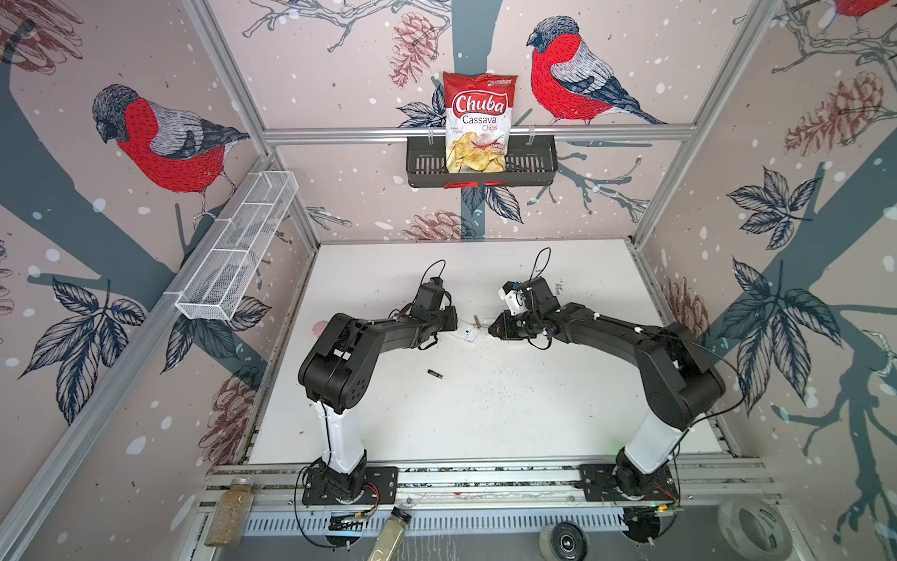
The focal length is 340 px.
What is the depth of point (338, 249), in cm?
125.5
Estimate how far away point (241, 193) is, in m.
0.86
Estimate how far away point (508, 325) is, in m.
0.83
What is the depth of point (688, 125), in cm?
94.0
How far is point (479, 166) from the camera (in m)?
0.89
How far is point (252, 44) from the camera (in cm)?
78.8
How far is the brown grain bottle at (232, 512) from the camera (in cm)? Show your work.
True size: about 6.7 cm
Opposite edges: (215, 507), (248, 518)
Size in pixels = sqrt((248 - 215)^2 + (518 - 507)^2) = 35 px
Depth = focal length * true size / size in pixels = 340 * 6.7 / 35 = 65.1 cm
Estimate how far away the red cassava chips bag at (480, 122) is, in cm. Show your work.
True size: about 17.2 cm
Opposite edges: (446, 122), (513, 122)
Size in pixels = 513 - 446 = 67 px
Depth = focal length * true size / size in pixels = 340 * 17.2 / 67 = 87.3 cm
